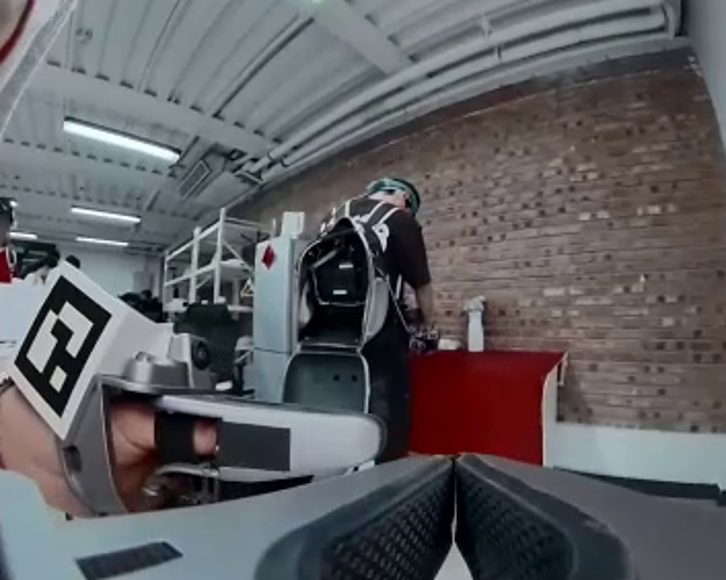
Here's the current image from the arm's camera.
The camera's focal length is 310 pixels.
Q: Am I right that the surface at <453, 13> is closer to the camera than the backpack at pixel <352, 297>, or not? (Y/N)
A: N.
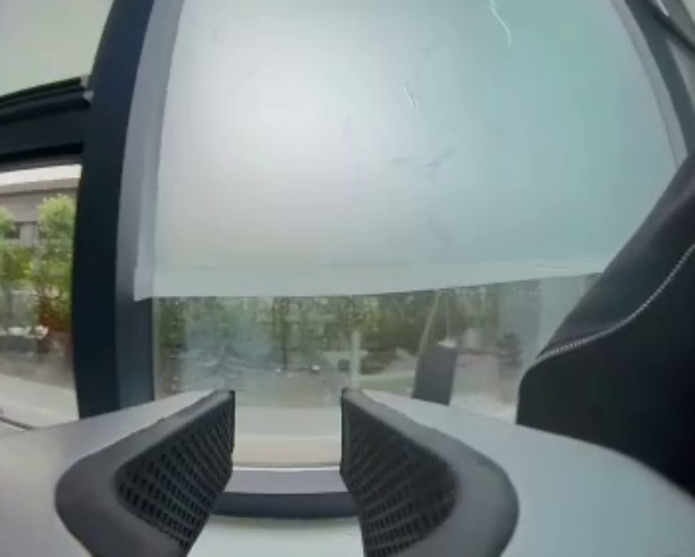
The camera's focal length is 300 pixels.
Q: Am I right that the surface at <121, 159> is closer to the camera than the surface at <204, 32>, or not? (Y/N)
A: Y.
